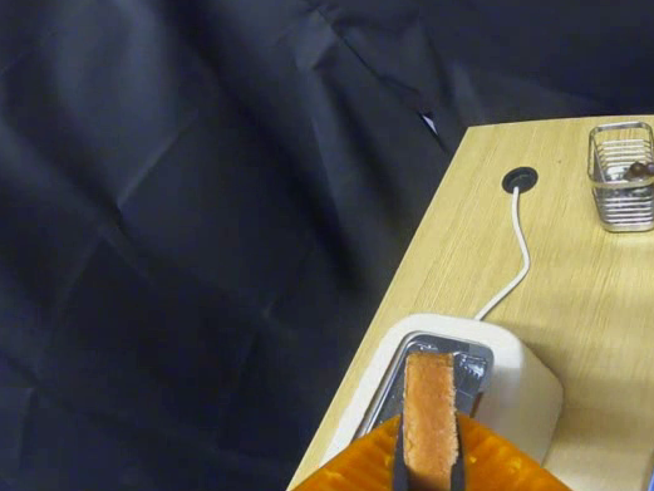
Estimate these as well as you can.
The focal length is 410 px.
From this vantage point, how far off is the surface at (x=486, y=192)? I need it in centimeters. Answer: Close to 57.6 centimeters.
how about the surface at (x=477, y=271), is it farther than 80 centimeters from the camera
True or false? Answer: False
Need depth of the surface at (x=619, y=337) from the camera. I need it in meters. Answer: The camera is 0.327 meters from the surface at (x=619, y=337).
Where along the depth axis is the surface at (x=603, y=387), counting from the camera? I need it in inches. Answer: Roughly 12.2 inches.
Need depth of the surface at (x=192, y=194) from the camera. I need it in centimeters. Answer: It's 79.2 centimeters away.
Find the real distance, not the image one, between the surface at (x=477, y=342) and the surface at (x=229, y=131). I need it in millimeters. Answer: Looks like 728 millimeters.
